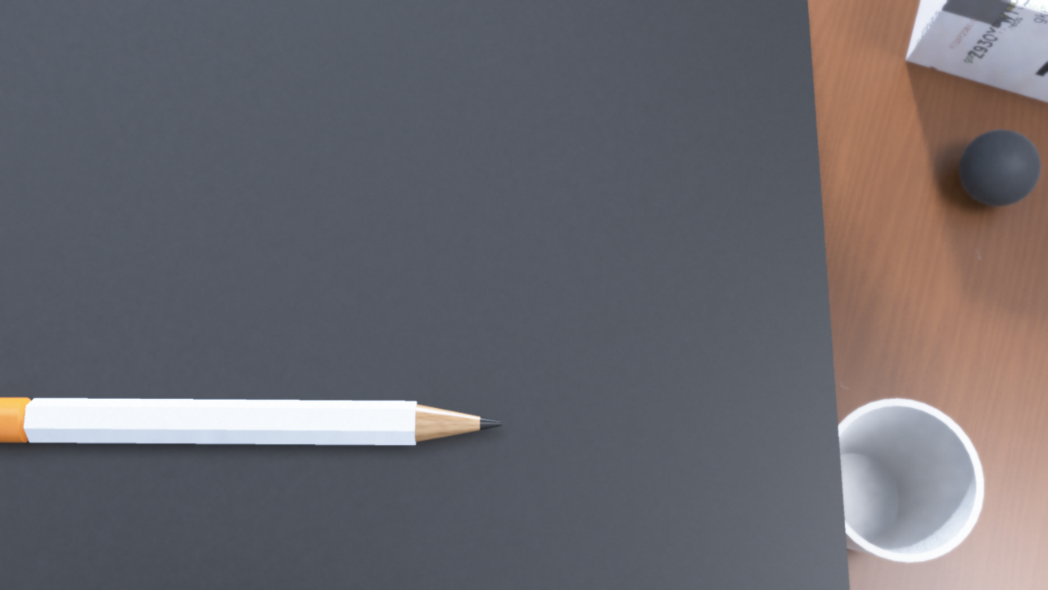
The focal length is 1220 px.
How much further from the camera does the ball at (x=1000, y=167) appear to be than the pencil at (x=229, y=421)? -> My estimate is 40.8 cm.
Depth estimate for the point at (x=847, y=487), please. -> 60.6 cm.
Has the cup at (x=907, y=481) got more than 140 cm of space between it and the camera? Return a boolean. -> false
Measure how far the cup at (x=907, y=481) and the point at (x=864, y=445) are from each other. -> They're about 2.7 cm apart.
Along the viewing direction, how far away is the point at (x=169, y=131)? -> It's roughly 23.2 cm from the lens.
